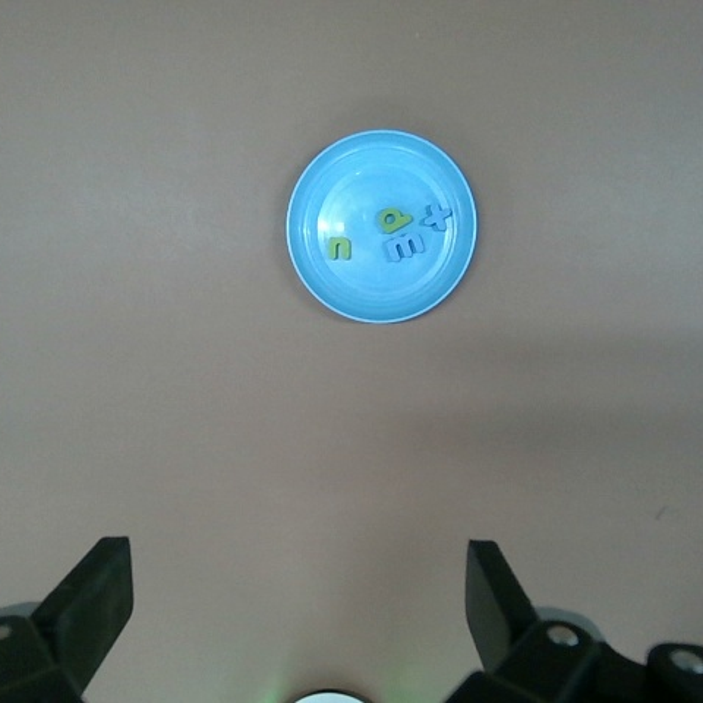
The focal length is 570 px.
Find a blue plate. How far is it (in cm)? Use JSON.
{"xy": [382, 208], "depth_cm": 60.4}
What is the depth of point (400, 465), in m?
0.657
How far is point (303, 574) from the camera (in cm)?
68.2
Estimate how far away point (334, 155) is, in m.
0.591
